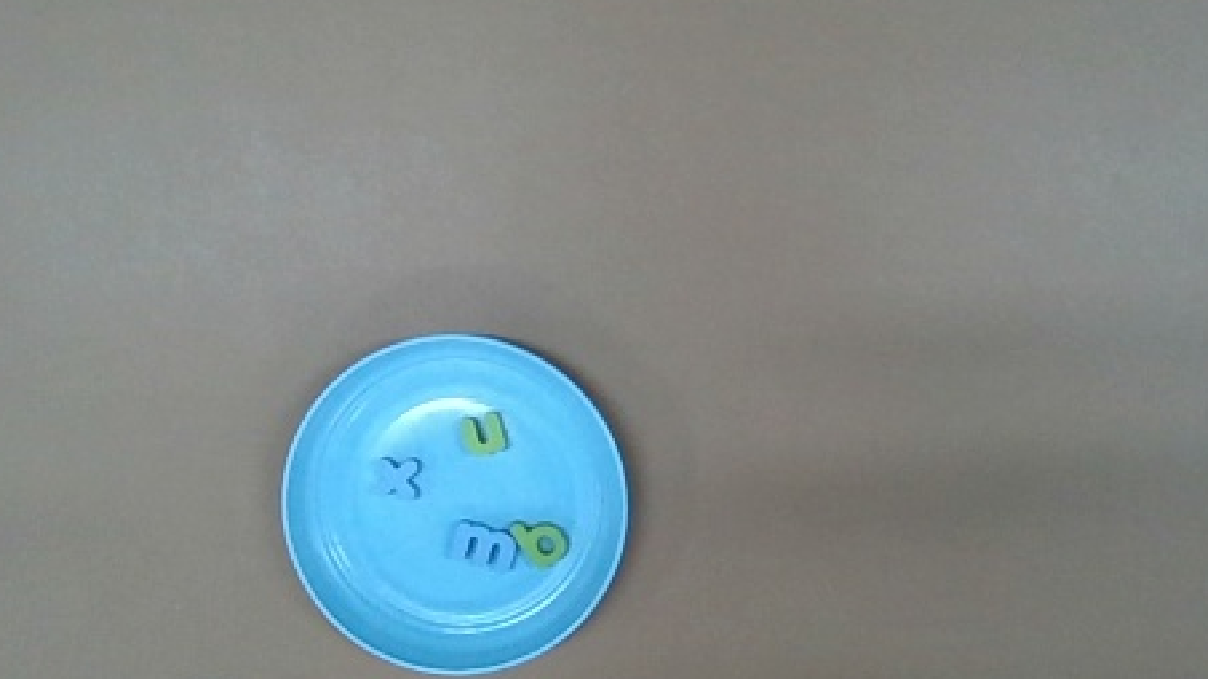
Check whether the width of the blue plate located at (453, 477) is under 360 mm. Yes or no?
=> yes
